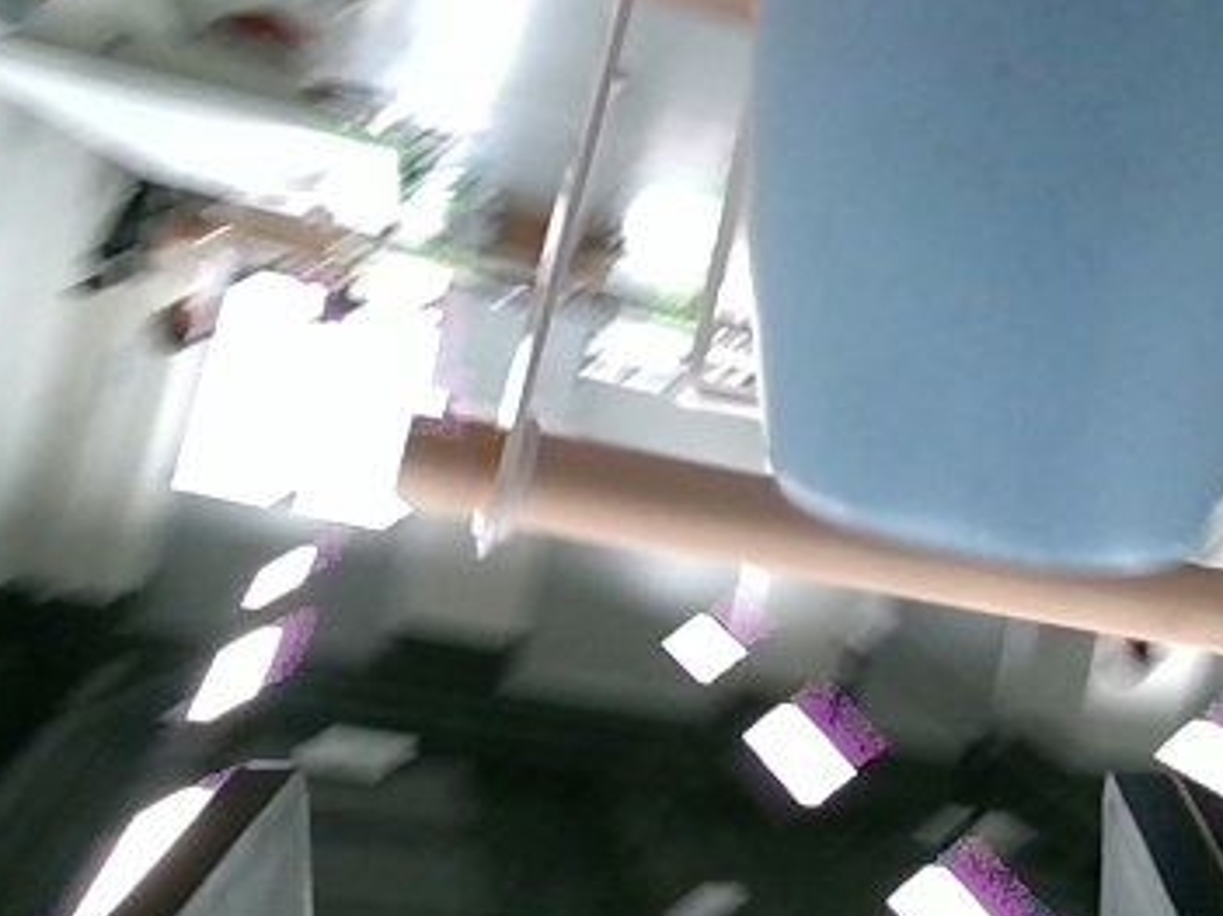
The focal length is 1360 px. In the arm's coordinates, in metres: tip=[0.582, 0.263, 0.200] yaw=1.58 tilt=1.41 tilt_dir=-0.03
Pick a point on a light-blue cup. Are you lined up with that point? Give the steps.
Light-blue cup: at (1088, 26)
Where the gripper would land if lowered straight down: (787, 482)
Error right in the picture ≈ 0.017 m
Error up in the picture ≈ 0.038 m
Picture right, in the arm's axes = (cos(yaw), sin(yaw)) = (cos(1.58), sin(1.58)) = (-0.009, 1.000)
Picture up, in the arm's axes = (-sin(yaw), cos(yaw)) = (-1.000, -0.009)
Move = error right × picture right + error up × picture up = 0.017 × (-0.009, 1.000) + 0.038 × (-1.000, -0.009) = (-0.038, 0.017) m
New position = tip + move = (0.582, 0.263) + (-0.038, 0.017) = (0.544, 0.280) m
Distance to move = √((-0.038)² + 0.017²) = 0.042 m
Lined up (within 0.02 m)? 0.042 ≥ 0.02, so no
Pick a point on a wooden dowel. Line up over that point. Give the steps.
Wooden dowel: at (719, 506)
Where the gripper would land if lowered straight down: (787, 482)
Error right in the picture ≈ -0.008 m
Error up in the picture ≈ -0.020 m
Picture right, in the arm's axes = (cos(yaw), sin(yaw)) = (cos(1.58), sin(1.58)) = (-0.009, 1.000)
Picture up, in the arm's axes = (-sin(yaw), cos(yaw)) = (-1.000, -0.009)
Move = error right × picture right + error up × picture up = -0.008 × (-0.009, 1.000) + (-0.020) × (-1.000, -0.009) = (0.020, -0.008) m
New position = tip + move = (0.582, 0.263) + (0.020, -0.008) = (0.602, 0.255) m
Distance to move = √(0.020² + (-0.008)²) = 0.022 m
Lined up before the move (within 0.02 m)? 0.022 ≥ 0.02, so no
